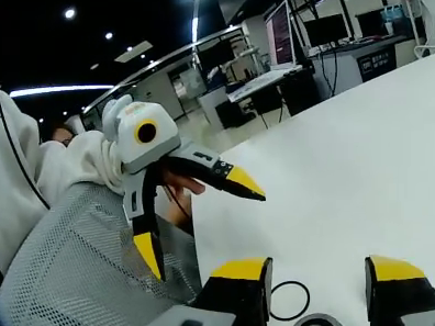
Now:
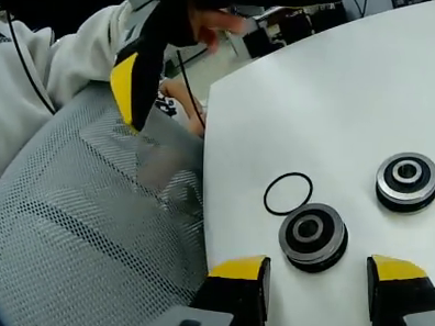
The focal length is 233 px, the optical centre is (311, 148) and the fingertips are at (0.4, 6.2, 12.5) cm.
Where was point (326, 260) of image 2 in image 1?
out of view
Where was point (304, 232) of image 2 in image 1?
out of view
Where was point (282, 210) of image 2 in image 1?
[286, 316]
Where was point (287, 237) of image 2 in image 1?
out of view
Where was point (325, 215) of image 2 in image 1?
[327, 324]
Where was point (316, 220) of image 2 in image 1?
out of view
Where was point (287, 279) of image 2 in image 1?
out of view
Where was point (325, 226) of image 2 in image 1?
out of view
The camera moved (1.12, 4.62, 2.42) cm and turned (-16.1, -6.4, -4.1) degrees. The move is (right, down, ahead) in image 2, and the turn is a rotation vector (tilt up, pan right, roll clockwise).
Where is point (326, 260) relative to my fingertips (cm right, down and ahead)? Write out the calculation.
Match in image 1: out of view, so can't triangulate
Estimated depth ~ 12.3 cm
Right of the camera ~ 0.8 cm
Down from the camera ~ 6.4 cm
Offset = (right, down, depth) - fingertips = (0.8, 6.4, 12.3) - (0.4, 6.2, 12.5) = (0.4, 0.2, -0.2) cm
Is that point where the fingertips would close? yes
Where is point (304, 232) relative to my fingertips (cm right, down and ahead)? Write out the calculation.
Match in image 1: out of view, so can't triangulate
Estimated depth ~ 13.5 cm
Right of the camera ~ -0.4 cm
Down from the camera ~ 5.1 cm
Offset = (right, down, depth) - fingertips = (-0.4, 5.1, 13.5) - (0.4, 6.2, 12.5) = (-0.8, -1.1, 1.0) cm
Is that point where the fingertips would close? maybe
